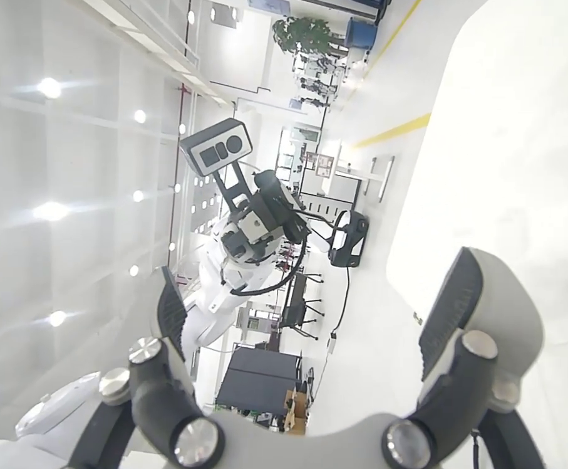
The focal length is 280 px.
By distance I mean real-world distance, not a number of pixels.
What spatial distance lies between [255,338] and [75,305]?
3137 mm

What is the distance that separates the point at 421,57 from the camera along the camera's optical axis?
2566 millimetres

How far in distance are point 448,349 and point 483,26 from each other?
2.228 ft

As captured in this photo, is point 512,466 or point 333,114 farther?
point 333,114

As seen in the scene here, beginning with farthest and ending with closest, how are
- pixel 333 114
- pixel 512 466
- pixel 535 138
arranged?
pixel 333 114, pixel 535 138, pixel 512 466

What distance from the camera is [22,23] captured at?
12.865ft

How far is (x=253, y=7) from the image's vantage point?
15.403 ft

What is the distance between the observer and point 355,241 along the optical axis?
3134 mm

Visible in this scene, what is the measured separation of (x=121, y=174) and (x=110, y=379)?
256.24 inches

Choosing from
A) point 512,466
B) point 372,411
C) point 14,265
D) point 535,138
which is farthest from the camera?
point 14,265

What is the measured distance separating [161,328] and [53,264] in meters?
5.70

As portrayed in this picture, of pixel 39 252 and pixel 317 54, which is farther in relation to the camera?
pixel 317 54

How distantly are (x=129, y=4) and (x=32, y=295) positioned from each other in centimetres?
473.4

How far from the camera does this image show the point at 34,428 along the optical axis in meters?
0.44

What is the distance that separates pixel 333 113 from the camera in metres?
6.30

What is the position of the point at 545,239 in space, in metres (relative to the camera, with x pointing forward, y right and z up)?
(0.285, 0.291, -0.006)

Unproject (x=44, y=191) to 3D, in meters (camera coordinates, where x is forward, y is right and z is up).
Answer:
(4.383, -3.427, 0.603)

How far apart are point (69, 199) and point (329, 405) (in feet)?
16.21

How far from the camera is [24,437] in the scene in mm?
435

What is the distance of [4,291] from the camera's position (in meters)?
4.01

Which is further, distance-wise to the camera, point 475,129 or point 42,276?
point 42,276

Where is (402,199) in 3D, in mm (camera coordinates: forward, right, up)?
(2353, 1039, 298)

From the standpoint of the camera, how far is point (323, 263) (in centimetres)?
509.1
